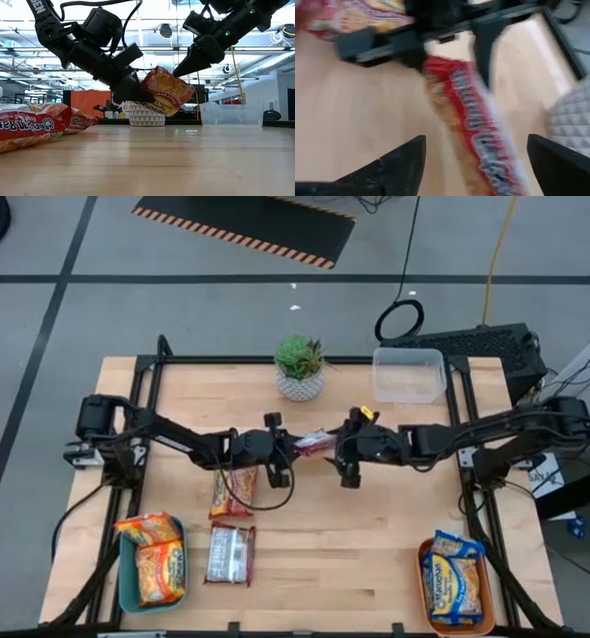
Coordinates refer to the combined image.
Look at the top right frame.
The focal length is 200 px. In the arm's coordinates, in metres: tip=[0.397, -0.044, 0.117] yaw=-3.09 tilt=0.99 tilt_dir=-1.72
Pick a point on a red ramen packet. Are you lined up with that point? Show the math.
Red ramen packet: pixel (474, 138)
Going straight down, the gripper lands at: (472, 145)
Offset right in the image ≈ 0.001 m
Offset up in the image ≈ 0.004 m
Image right, in the arm's axes = (cos(yaw), sin(yaw)) = (cos(-3.09), sin(-3.09)) = (-0.999, -0.052)
Image up, in the arm's axes = (-sin(yaw), cos(yaw)) = (0.052, -0.999)
Move = offset right · image right + offset up · image up = 0.001 · (-0.999, -0.052) + 0.004 · (0.052, -0.999) = (-0.001, -0.004) m
Target = tip + move = (0.397, -0.044) + (-0.001, -0.004) = (0.396, -0.048) m
Length of the move = √((-0.001)² + (-0.004)²) = 0.004 m
Lined up (within 0.02 m)? 0.004 < 0.02, so yes
